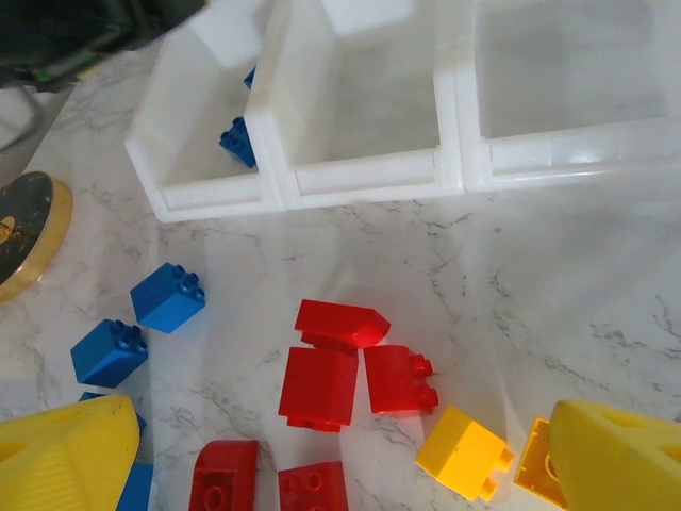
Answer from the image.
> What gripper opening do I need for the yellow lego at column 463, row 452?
The real width of the yellow lego at column 463, row 452 is roughly 4 centimetres.
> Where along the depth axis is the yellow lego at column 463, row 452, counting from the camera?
The camera sees the yellow lego at column 463, row 452 at a depth of 19 centimetres.
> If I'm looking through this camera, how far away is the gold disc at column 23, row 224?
Along the camera's viewing axis, the gold disc at column 23, row 224 is 44 centimetres out.
